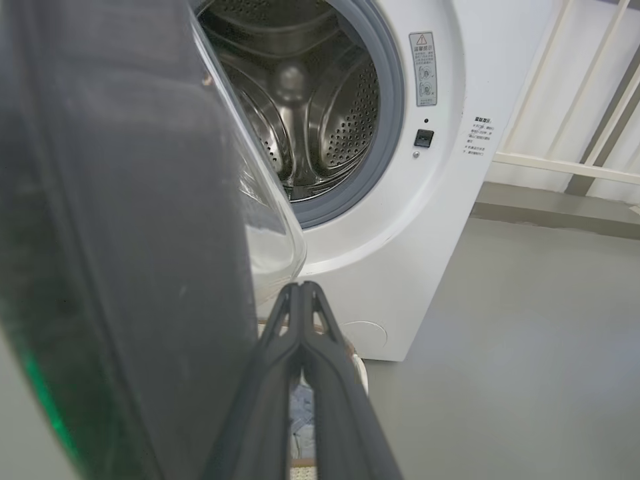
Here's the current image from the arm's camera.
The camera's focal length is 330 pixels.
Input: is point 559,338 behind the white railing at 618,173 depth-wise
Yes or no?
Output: No
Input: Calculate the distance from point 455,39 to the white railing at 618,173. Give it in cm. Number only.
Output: 137.9
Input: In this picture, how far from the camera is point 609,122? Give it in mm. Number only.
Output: 1190
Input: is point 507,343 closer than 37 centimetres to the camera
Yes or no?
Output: No
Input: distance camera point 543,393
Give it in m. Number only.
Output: 0.656
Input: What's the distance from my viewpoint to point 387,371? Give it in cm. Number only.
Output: 65.0
